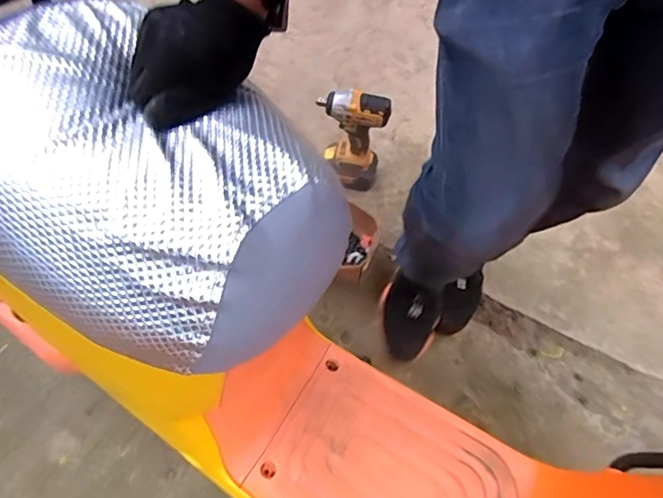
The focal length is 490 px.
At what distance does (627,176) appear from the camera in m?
0.63

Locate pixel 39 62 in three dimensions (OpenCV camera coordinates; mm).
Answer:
(-225, -144, 353)

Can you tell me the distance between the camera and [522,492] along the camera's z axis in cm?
69.5

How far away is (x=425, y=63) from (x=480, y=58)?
1025 mm

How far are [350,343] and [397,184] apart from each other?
1.382ft

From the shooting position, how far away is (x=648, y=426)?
1016mm

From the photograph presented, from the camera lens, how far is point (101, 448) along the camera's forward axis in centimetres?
88.3

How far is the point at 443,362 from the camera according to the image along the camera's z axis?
102.0 centimetres

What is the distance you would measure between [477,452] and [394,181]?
0.66 meters

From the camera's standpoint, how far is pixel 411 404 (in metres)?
0.74

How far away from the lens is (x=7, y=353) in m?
0.94

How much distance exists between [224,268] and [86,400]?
766 mm

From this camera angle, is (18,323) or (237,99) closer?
(237,99)

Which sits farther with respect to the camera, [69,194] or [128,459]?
[128,459]

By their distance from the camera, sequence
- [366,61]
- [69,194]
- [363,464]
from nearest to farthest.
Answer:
[69,194] → [363,464] → [366,61]

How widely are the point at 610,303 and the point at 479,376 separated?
0.34 m

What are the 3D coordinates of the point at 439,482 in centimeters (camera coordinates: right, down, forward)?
(14.1, 31.1, 68.2)

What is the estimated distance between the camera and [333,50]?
55.95 inches

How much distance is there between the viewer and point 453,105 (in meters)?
0.45

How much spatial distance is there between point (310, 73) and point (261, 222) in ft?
3.84

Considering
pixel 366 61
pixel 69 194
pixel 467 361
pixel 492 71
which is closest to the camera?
pixel 69 194

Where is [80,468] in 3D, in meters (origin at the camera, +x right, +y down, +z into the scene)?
(-0.459, 0.399, 0.867)

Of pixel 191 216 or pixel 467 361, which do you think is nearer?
pixel 191 216
